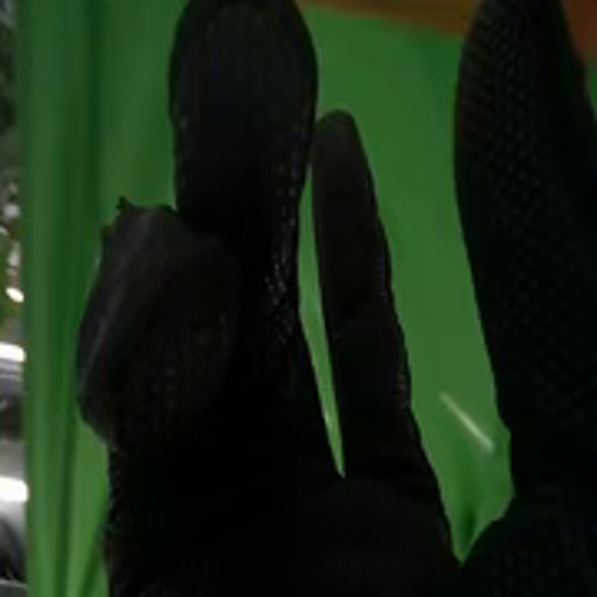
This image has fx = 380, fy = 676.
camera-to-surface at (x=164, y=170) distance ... 120 cm
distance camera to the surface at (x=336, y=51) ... 112 cm
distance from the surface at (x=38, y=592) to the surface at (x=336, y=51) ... 146 cm
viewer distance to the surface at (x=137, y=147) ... 120 cm
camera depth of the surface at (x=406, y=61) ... 112 cm
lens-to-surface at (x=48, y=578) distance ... 128 cm
